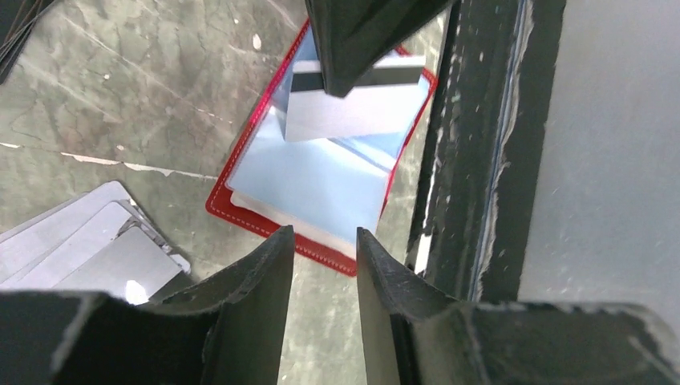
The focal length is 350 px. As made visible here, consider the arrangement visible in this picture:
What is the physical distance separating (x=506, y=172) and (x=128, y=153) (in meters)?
0.277

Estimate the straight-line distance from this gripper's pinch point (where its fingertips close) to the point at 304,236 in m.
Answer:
0.062

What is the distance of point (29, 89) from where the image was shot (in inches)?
6.46

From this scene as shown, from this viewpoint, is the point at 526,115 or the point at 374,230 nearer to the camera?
the point at 374,230

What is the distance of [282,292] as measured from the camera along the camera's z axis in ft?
0.384

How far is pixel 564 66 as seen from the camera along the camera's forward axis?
0.317 m

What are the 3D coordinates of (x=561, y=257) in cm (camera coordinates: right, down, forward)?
(21.8, 6.1, 33.6)

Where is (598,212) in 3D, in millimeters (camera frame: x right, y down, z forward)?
(271, 18, 357)

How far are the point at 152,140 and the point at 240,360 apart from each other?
0.515ft

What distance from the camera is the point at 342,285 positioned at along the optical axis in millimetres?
243

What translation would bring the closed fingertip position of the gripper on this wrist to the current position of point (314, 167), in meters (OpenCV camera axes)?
(-0.009, -0.035, 0.068)

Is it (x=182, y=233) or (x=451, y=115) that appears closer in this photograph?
(x=182, y=233)

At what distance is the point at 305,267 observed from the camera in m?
0.230

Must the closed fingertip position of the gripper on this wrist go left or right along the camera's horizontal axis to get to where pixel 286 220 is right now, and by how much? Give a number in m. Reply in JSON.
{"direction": "left", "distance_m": 0.025}

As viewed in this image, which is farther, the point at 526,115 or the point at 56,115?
the point at 526,115

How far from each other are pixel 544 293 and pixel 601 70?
0.750 feet

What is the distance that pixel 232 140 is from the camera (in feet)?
0.672

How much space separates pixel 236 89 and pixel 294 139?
1.77 inches

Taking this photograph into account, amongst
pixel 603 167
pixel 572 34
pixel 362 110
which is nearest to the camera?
pixel 362 110

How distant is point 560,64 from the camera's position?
31.5 centimetres

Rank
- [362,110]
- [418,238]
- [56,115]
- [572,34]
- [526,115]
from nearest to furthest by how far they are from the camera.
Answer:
[56,115], [362,110], [418,238], [526,115], [572,34]

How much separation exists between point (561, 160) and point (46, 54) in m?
0.388

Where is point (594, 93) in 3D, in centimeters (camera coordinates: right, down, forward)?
(25.4, -10.1, 34.1)

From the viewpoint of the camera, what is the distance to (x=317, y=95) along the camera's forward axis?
7.69 inches

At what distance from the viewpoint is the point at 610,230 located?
36.9cm

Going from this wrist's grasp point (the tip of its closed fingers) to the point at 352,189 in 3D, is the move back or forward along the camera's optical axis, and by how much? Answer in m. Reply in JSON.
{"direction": "forward", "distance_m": 0.076}

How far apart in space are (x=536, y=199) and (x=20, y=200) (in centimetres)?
36.5
